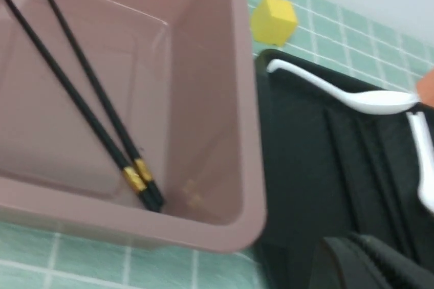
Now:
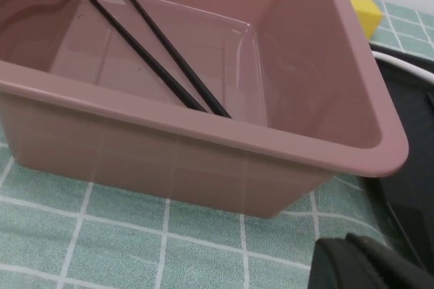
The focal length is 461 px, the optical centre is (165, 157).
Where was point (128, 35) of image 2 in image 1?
[38, 36]
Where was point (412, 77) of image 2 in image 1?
[317, 89]
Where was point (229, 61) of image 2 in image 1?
[142, 68]
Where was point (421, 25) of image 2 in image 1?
[340, 23]
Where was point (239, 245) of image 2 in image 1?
[121, 280]
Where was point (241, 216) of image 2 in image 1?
[127, 248]
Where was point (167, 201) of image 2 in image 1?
[57, 235]
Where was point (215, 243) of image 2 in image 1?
[99, 277]
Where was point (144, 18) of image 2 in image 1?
[58, 13]
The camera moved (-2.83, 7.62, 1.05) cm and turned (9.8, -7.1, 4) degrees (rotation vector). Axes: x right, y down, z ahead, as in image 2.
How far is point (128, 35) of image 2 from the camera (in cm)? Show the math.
Same point in image 1: (38, 36)
Lens distortion: small
Without the rotation = (38, 36) rotated by (-9.8, 7.1, -4) degrees = (95, 126)
Shift in y = 126 - 35 = 91 px
Pixels from centre = 126 - 157 = -31 px
Depth = (focal length * move down - pixels from centre * move ahead) / shift = (461 * 7.62 - (-31) * 1.05) / 91 = (3512.82 - (-32.55)) / 91 = 3545.37 / 91 = 39.0 cm
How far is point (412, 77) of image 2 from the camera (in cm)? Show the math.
Same point in image 1: (317, 89)
Lens distortion: small
Without the rotation = (317, 89) rotated by (-9.8, 7.1, -4) degrees = (378, 154)
Shift in y = 154 - 77 = 77 px
Pixels from centre = 154 - 157 = -3 px
Depth = (focal length * move down - pixels from centre * move ahead) / shift = (461 * 7.62 - (-3) * 1.05) / 77 = (3512.82 - (-3.15)) / 77 = 3515.97 / 77 = 45.7 cm
